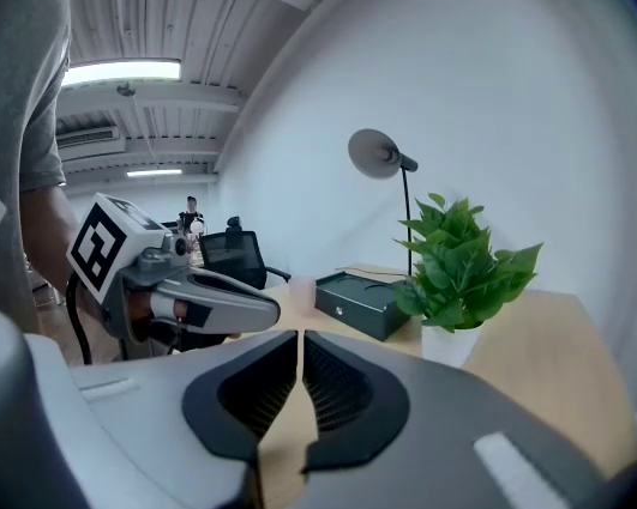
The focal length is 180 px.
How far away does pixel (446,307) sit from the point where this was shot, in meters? Approximately 0.223 m.
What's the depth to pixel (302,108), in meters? Looks like 1.115 m.
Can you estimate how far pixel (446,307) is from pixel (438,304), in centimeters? My estimate is 1.4 cm.
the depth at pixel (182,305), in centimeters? About 10.9 cm from the camera.
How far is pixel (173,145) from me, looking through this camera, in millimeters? I'd say 2637 mm.
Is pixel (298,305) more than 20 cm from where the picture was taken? yes
